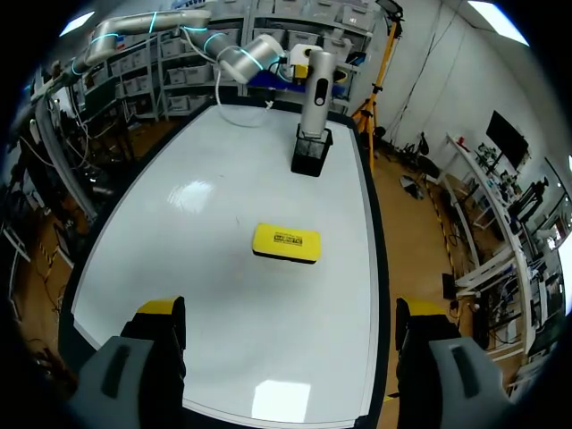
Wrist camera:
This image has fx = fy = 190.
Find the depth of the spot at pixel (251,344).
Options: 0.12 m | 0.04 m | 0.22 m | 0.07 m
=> 0.22 m
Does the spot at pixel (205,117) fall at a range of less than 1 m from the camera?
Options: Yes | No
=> Yes
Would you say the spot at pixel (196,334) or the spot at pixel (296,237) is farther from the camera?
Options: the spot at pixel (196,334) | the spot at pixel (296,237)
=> the spot at pixel (296,237)
